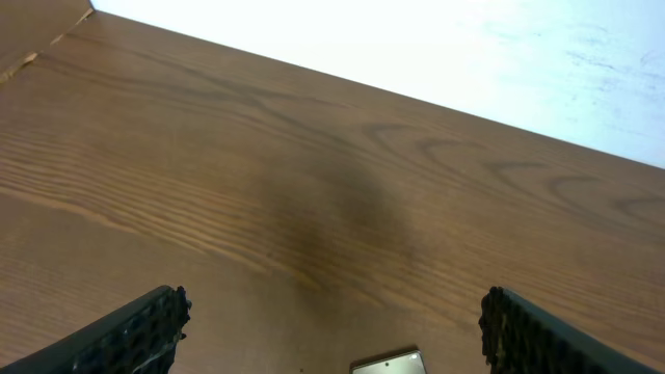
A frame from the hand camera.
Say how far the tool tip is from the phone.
0.306 metres

